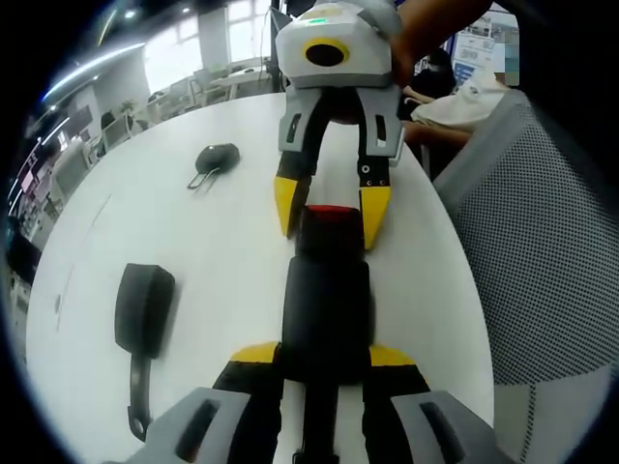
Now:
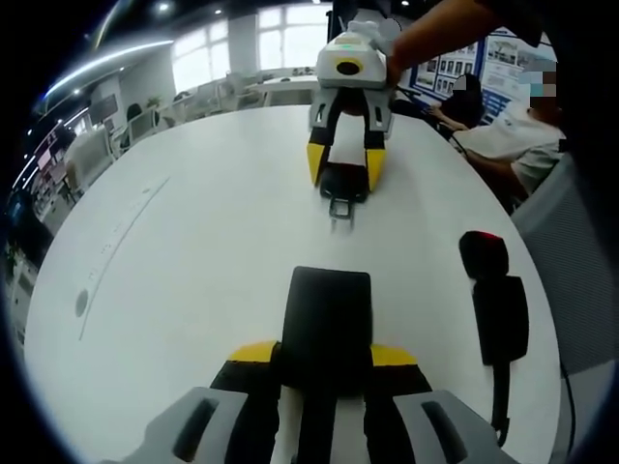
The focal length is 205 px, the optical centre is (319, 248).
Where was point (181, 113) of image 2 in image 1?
[156, 113]
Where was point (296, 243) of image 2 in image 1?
[158, 237]
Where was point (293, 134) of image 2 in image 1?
[206, 134]
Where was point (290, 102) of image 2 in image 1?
[258, 92]
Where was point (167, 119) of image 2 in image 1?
[141, 122]
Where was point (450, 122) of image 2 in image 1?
[418, 96]
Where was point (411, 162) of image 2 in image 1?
hidden
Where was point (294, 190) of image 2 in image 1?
[175, 192]
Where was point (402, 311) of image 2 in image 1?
[205, 293]
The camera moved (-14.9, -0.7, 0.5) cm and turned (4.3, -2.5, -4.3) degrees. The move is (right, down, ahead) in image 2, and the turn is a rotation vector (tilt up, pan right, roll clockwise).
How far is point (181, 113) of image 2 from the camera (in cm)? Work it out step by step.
In image 1: (156, 113)
Lens distortion: too large to triangulate
Estimated depth ≈ 248.0 cm
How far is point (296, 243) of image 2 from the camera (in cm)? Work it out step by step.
In image 1: (158, 237)
Lens distortion: too large to triangulate
Estimated depth ≈ 17.8 cm
